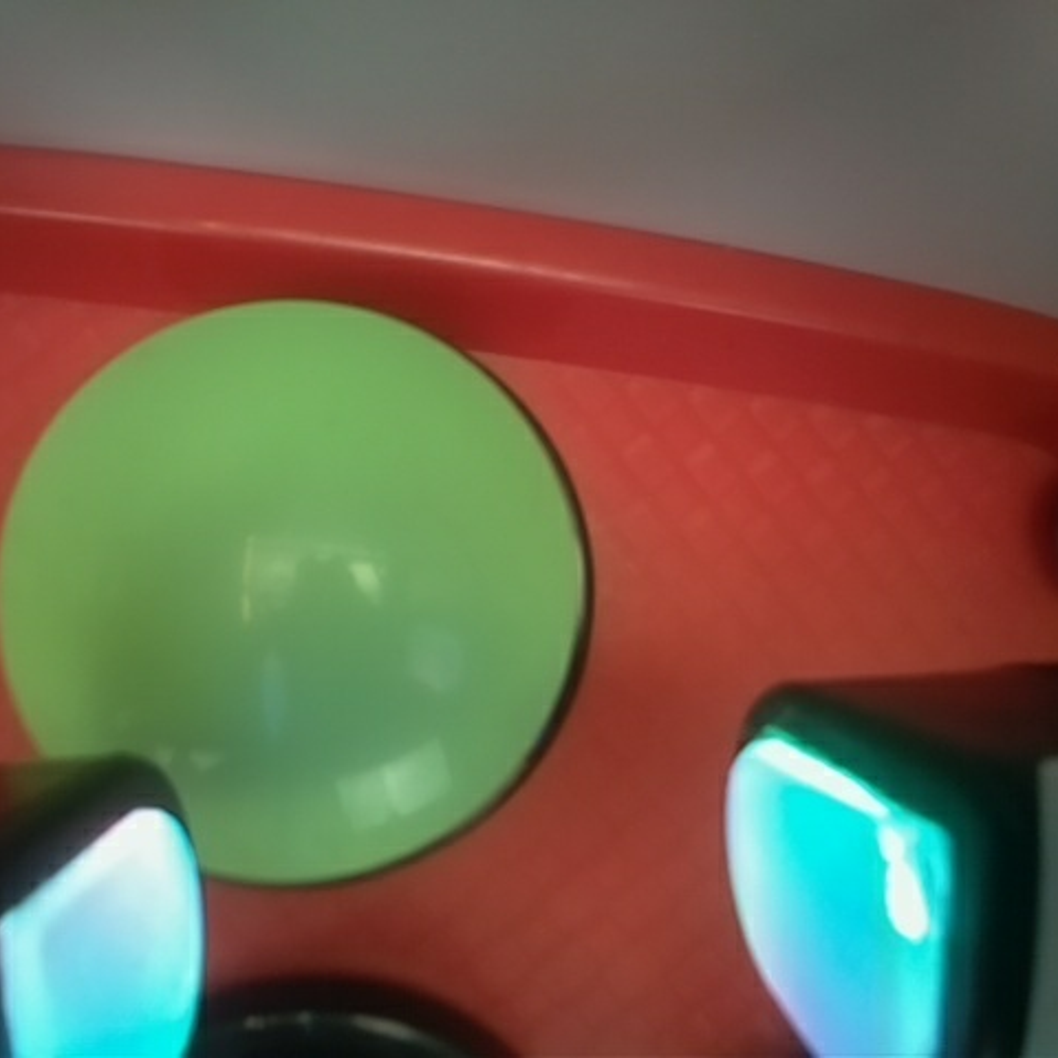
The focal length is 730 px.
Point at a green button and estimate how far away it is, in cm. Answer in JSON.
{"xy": [294, 583], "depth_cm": 8.4}
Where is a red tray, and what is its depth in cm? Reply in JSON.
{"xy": [818, 457], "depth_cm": 12.9}
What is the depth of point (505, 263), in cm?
11.0
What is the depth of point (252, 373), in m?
0.087
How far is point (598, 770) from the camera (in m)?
0.120
